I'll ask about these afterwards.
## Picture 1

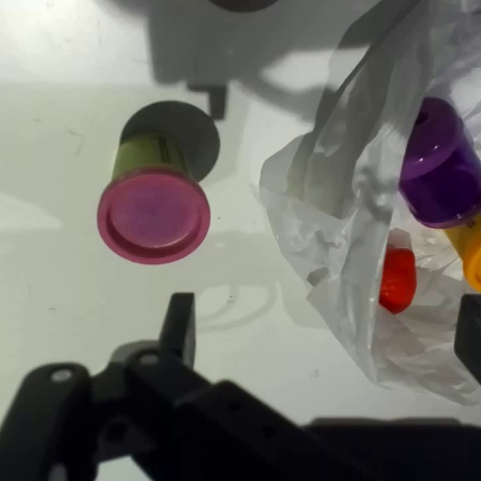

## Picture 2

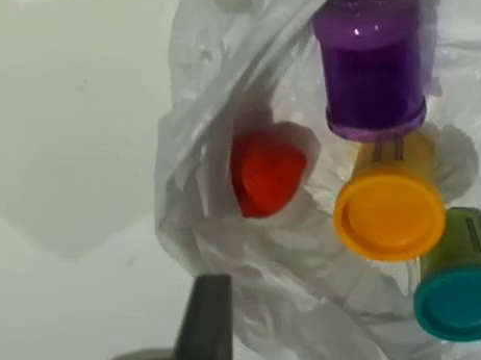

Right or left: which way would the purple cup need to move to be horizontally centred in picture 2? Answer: Left.
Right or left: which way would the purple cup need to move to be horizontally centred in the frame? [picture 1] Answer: Left.
